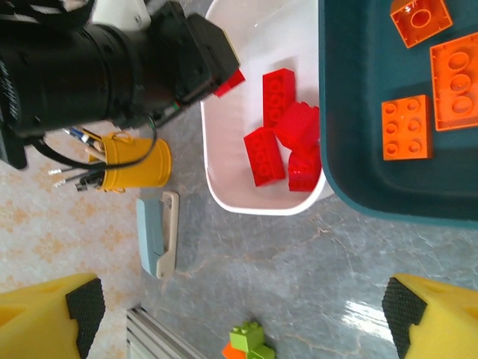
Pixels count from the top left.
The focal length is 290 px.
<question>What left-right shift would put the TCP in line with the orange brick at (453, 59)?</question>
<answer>153 mm to the right</answer>
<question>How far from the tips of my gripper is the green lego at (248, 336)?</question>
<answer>~310 mm</answer>
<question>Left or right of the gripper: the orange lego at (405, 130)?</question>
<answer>right</answer>
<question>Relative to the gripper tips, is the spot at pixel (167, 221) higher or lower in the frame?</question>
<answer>higher</answer>
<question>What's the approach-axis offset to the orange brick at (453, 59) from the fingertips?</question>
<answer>~157 mm</answer>
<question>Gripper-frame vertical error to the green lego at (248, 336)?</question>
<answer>261 mm down</answer>
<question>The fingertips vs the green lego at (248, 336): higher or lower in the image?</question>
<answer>higher</answer>
